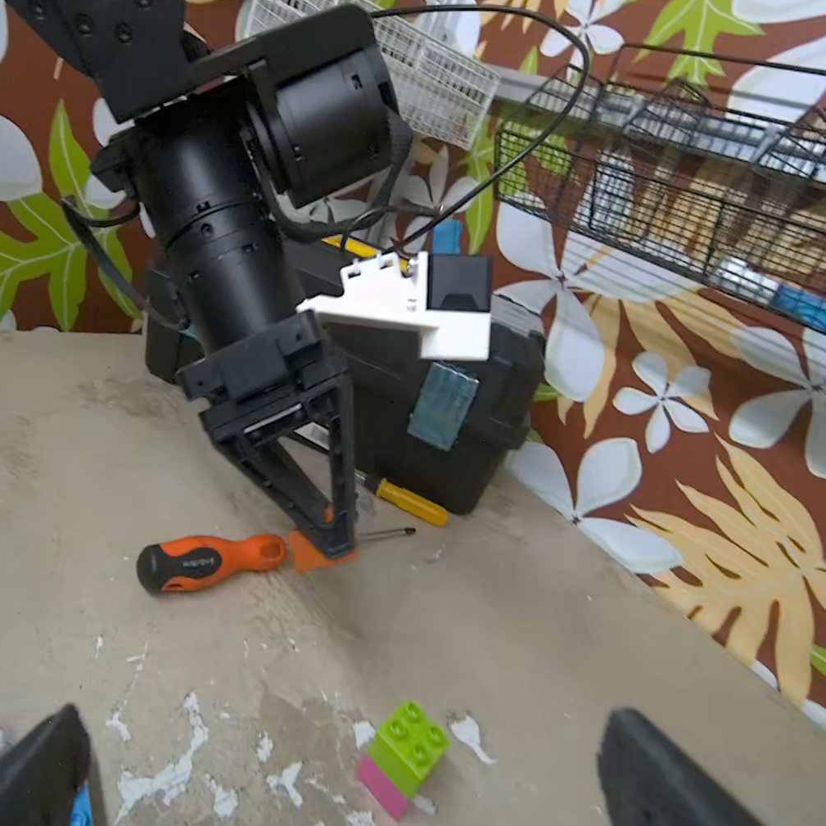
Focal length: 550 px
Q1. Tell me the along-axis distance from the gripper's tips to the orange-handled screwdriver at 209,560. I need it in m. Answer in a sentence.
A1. Along the gripper's pointing direction, the orange-handled screwdriver at 209,560 lies ahead of the fingertips by 0.236 m.

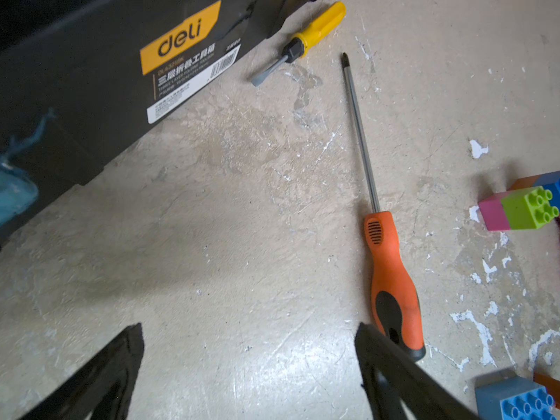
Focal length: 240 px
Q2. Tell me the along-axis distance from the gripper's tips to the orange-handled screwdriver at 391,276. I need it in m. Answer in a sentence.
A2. Along the gripper's pointing direction, the orange-handled screwdriver at 391,276 lies ahead of the fingertips by 0.080 m.

